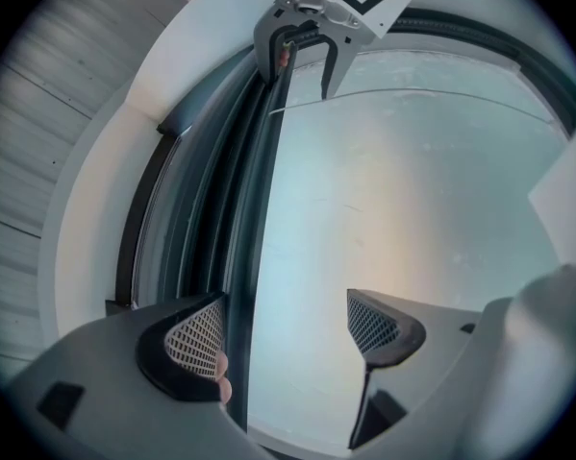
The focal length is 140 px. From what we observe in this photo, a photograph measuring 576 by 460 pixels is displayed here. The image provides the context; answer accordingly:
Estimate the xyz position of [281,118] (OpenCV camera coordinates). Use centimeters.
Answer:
(-1.3, -20.9, 23.1)

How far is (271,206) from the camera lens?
188 millimetres

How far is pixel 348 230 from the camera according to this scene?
14.0 centimetres

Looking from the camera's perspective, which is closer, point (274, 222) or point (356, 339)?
point (356, 339)

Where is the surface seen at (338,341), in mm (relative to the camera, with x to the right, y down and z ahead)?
(49, 108, 116)

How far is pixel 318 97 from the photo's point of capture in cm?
21.0

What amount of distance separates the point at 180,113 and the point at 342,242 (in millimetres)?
826

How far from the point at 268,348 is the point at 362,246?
153 millimetres

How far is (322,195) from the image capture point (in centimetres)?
16.2

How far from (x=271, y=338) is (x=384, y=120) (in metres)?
0.313

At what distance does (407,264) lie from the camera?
109mm

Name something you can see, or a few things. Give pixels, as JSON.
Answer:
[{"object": "dark bar", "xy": [255, 223]}]

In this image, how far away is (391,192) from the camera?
12.9 centimetres

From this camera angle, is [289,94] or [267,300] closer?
[267,300]

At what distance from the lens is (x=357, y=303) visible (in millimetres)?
79

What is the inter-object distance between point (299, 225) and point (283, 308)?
9.5cm

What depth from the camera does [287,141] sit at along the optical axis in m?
0.209

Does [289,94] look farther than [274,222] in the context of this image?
Yes
